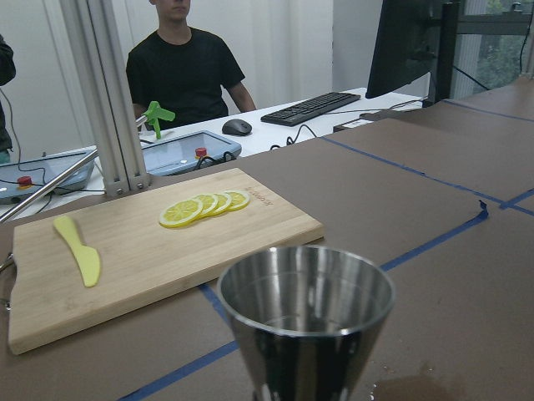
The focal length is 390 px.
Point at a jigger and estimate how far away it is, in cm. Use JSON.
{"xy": [306, 308], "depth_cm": 16.4}
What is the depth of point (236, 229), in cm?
46.8
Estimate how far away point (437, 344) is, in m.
0.315
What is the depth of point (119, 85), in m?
0.555
